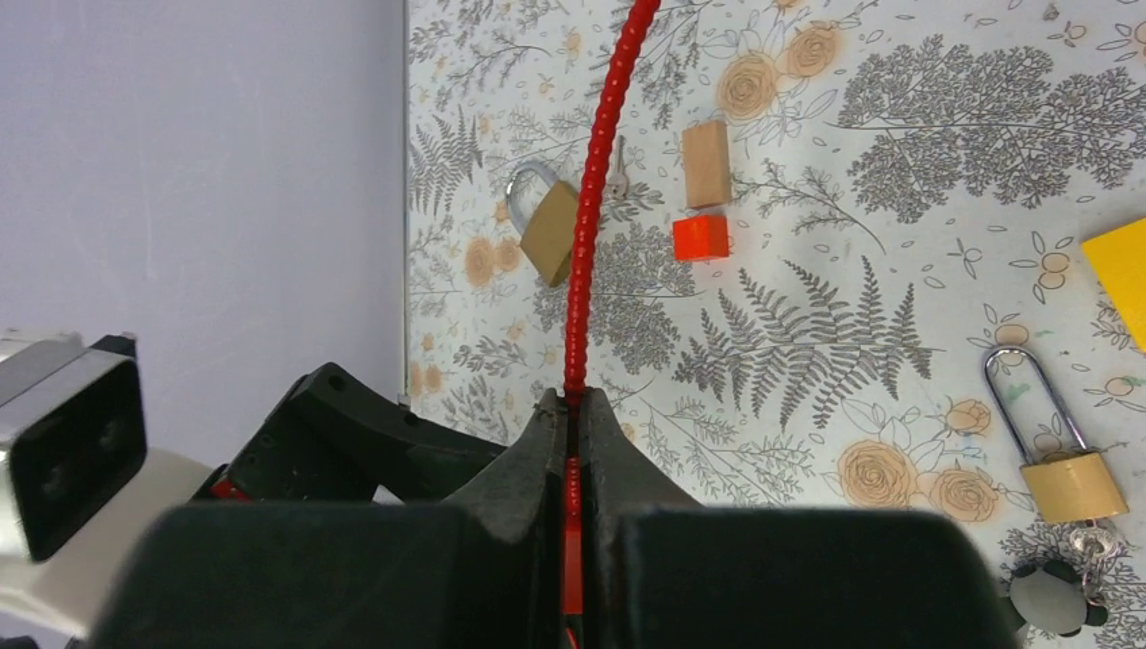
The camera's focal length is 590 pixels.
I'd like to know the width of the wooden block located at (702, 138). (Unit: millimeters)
That'd be about 28 mm.
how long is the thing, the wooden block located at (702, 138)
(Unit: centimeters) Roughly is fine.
5 cm or so.
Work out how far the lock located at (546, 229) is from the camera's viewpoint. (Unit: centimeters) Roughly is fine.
Its depth is about 45 cm.
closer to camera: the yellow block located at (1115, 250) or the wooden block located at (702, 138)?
I'd say the yellow block.
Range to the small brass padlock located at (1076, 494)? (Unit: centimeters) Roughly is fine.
I'd estimate 25 cm.
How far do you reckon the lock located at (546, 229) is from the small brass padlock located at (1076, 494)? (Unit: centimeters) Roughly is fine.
About 35 cm.
